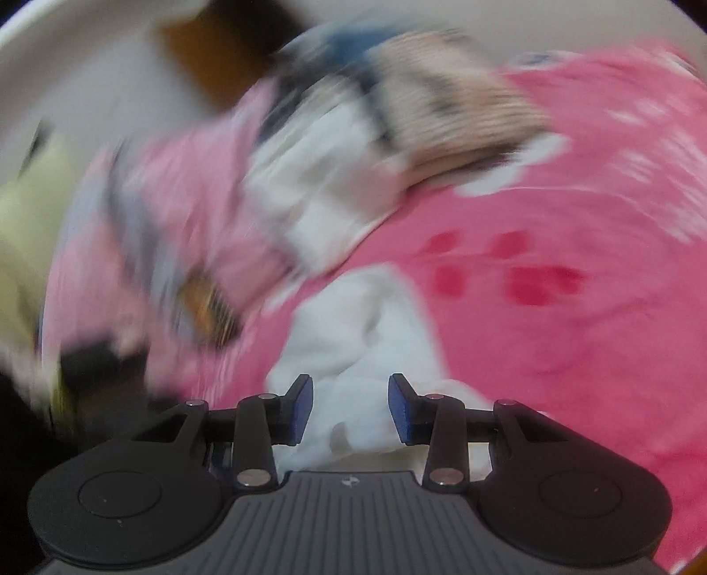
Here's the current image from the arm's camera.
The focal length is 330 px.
Query: whats closer to the camera the point at (172,50) or the point at (610,420)
Result: The point at (610,420).
Query: Please verify whether the lens is less than 39 in from the point at (427,84). Reply YES or NO.
Result: YES.
Query: Depth check: which is nearer the camera, the point at (402,202) or the point at (413,408)?
Result: The point at (413,408).
Query: How far from the camera would you say the point at (529,130) is? A rough figure will do.
Result: Approximately 16 in.
Query: Could you work out the distance between the point at (413,408) and the point at (402,202)? A rough figure will do.
Result: Approximately 18 in.
Query: Please compute the straight-line distance between the point at (281,200) and the point at (427,84). A rough figure will do.
Result: Approximately 12 in.
